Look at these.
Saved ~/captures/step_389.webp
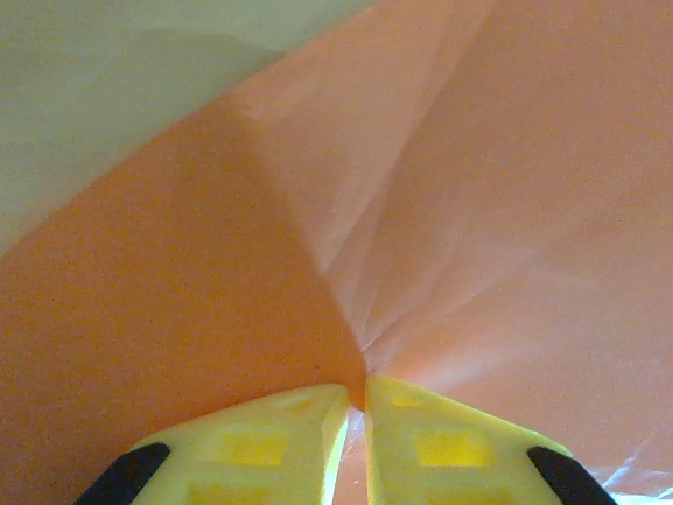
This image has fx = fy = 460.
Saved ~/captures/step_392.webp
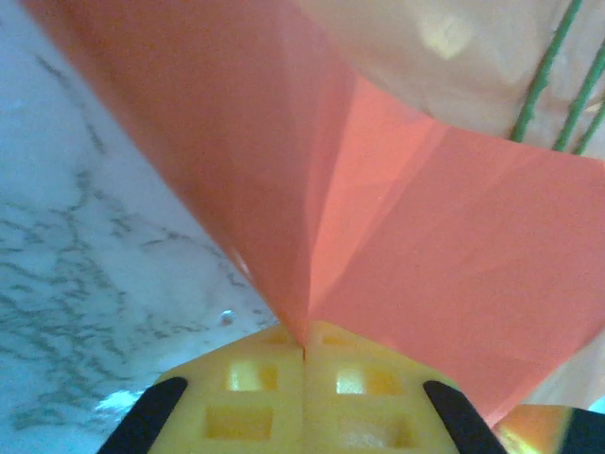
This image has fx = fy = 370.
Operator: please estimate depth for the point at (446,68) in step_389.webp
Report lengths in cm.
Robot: 6.2 cm.
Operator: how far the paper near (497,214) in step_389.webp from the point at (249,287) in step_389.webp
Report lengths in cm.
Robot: 4.6 cm.
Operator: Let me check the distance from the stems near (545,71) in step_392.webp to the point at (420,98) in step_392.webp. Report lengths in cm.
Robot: 9.9 cm.
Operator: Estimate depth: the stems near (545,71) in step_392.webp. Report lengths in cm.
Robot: 18.6 cm.
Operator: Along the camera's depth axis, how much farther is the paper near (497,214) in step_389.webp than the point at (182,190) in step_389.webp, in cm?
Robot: 2.5 cm.
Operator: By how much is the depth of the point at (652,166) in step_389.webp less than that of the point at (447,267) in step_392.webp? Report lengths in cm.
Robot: 7.4 cm.
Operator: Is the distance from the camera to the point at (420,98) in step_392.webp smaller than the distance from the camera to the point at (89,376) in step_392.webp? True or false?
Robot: False.
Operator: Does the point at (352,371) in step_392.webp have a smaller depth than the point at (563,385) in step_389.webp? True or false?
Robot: True.
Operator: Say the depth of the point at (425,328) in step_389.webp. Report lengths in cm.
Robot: 8.9 cm.
